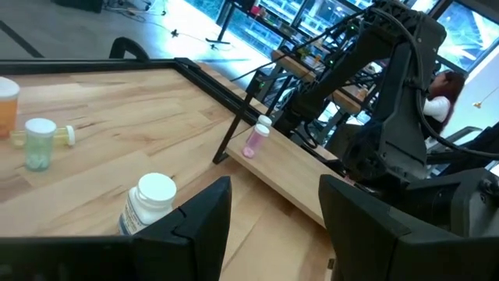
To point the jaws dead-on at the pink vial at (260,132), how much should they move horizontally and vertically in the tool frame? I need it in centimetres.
You'd move 0.4 cm to the right and 7.7 cm down.

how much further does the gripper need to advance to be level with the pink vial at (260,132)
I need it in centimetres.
It's 32.1 cm.

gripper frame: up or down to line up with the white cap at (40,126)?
In the gripper frame, pointing straight at the white cap at (40,126) requires the gripper to move down.

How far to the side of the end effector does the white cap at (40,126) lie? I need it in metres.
0.244 m to the left, roughly.

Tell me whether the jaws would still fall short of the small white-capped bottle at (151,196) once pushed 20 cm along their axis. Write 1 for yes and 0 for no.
0

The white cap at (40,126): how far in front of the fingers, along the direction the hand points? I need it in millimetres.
168 mm ahead.

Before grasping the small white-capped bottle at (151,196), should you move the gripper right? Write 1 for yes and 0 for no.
0

